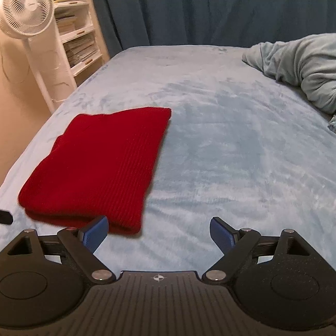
For the spot at column 77, row 57 versus the spot at column 182, row 245, the deeper object is the spot at column 77, row 57.
For the spot at column 71, row 57 versus the spot at column 140, row 50, the deeper object is the spot at column 140, row 50.
For the spot at column 160, row 262 versus the spot at column 55, row 75, the deeper object is the spot at column 55, row 75.
